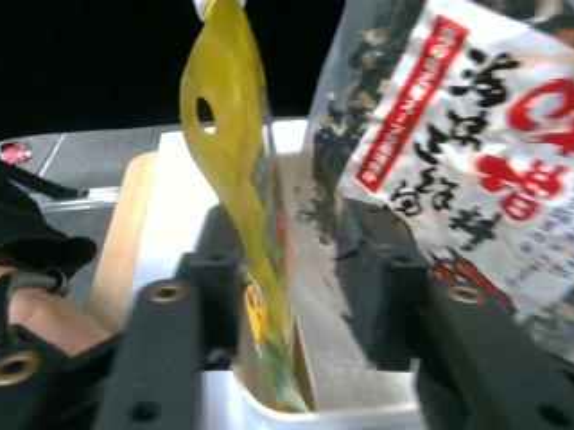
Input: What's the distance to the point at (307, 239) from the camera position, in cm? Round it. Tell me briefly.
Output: The estimated depth of the point at (307, 239) from the camera is 24 centimeters.
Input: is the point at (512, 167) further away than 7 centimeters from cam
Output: Yep.
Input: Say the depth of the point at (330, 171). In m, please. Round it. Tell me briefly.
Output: The distance from the camera to the point at (330, 171) is 0.20 meters.
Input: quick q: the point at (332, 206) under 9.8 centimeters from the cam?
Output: Nope.
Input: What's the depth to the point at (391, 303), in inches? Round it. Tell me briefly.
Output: Seen from the camera, the point at (391, 303) lies at a depth of 3 inches.
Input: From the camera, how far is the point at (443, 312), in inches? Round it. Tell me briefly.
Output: The point at (443, 312) sits 3 inches from the camera.
